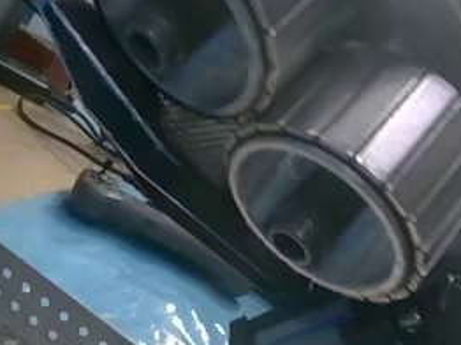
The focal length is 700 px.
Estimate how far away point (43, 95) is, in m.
0.955
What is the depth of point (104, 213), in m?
0.640
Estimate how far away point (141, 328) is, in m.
0.460
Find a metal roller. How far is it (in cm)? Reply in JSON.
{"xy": [365, 169], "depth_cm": 9.0}
